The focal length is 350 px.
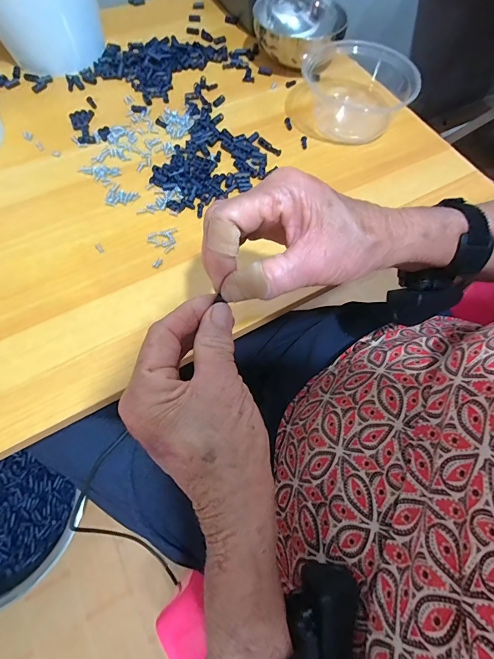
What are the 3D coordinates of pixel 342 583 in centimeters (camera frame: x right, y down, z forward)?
(6.0, 15.7, 21.5)

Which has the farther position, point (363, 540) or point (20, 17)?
point (20, 17)

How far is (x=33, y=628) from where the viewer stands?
657mm

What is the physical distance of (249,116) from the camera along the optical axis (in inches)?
17.59

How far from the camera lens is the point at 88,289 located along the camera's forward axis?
13.80 inches

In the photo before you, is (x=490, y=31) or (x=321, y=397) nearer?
(x=321, y=397)

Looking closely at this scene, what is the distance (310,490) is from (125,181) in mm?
369

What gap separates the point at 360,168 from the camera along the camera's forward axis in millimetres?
410

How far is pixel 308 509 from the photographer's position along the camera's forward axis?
10.09 inches

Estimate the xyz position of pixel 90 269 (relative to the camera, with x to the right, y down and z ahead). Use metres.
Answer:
(-0.152, -0.060, 0.360)

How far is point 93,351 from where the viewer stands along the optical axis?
0.32 m

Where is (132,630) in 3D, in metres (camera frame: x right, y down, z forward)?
(-0.198, 0.535, 0.651)

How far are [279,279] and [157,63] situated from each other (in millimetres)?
460

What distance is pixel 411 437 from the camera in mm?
231

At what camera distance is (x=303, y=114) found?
445 mm

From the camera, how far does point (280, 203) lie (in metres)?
0.20

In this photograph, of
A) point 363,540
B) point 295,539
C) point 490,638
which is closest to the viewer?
point 490,638

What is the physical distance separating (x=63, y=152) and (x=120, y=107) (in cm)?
9.9

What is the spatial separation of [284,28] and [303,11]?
3.1cm

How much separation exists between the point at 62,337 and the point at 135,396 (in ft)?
0.60

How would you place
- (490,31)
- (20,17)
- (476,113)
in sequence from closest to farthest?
(20,17), (490,31), (476,113)

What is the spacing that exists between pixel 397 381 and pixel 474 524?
0.11 meters

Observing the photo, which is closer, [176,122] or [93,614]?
[176,122]
